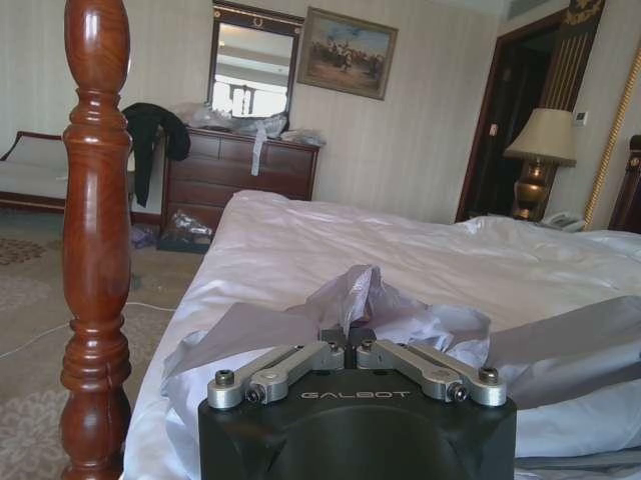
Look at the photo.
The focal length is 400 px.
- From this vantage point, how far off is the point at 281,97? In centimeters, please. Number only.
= 344
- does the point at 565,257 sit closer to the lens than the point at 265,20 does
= yes
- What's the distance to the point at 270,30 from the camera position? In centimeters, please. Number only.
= 327
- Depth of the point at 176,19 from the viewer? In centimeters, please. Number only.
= 318
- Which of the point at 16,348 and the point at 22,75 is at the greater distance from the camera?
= point at 22,75
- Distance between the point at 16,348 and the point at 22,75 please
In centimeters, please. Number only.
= 273
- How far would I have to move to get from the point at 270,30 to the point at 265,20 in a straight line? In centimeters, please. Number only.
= 8
